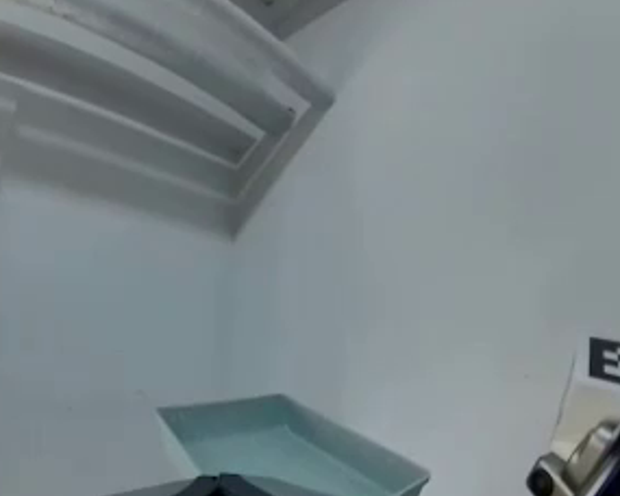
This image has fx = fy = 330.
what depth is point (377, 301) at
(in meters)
0.929 meters.

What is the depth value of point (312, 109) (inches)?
50.5 inches.

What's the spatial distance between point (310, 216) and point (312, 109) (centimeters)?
44.4 centimeters.

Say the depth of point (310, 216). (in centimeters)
115.8 centimeters.

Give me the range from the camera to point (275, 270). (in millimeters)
1190 millimeters.

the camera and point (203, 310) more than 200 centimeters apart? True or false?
False.

